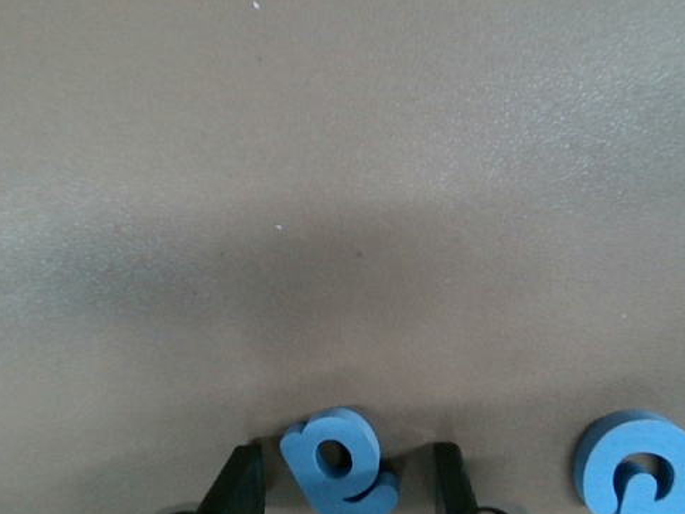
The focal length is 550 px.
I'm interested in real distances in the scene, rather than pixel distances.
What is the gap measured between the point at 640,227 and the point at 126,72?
14.2cm

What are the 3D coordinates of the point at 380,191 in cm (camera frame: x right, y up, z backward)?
(1.0, 1.7, -14.6)

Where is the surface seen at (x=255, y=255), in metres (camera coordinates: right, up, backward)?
(-0.023, 0.000, -0.152)

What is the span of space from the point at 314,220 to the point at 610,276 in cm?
8.1

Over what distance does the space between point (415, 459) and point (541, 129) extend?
0.10 meters

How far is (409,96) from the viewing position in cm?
14.3

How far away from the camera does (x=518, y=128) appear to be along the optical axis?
5.51 inches

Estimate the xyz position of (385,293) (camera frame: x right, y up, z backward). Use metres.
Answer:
(0.012, -0.010, -0.149)

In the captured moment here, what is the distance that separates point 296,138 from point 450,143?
4.1 cm

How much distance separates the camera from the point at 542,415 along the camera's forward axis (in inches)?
5.79

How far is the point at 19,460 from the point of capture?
0.17 meters

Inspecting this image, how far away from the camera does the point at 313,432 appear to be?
148 millimetres

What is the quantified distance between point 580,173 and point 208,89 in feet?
0.33

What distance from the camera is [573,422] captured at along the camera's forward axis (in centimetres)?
14.6

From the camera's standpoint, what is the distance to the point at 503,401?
0.15 meters

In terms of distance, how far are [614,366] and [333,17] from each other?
11.9 centimetres

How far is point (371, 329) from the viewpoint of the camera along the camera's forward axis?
15.0cm

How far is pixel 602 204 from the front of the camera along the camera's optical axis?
14.0 cm
